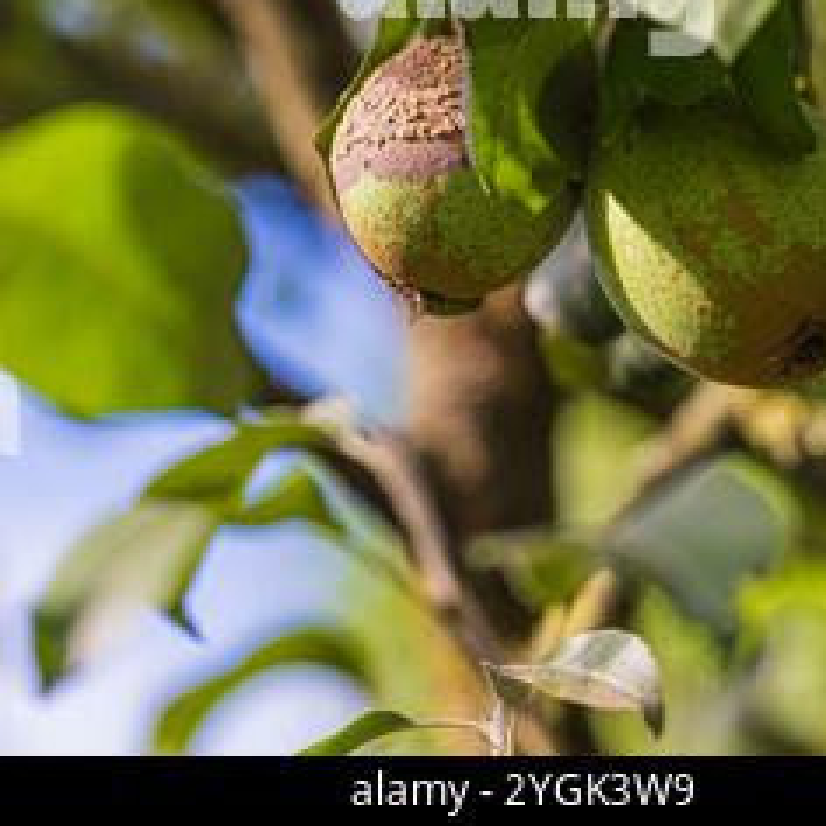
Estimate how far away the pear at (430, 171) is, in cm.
89.2
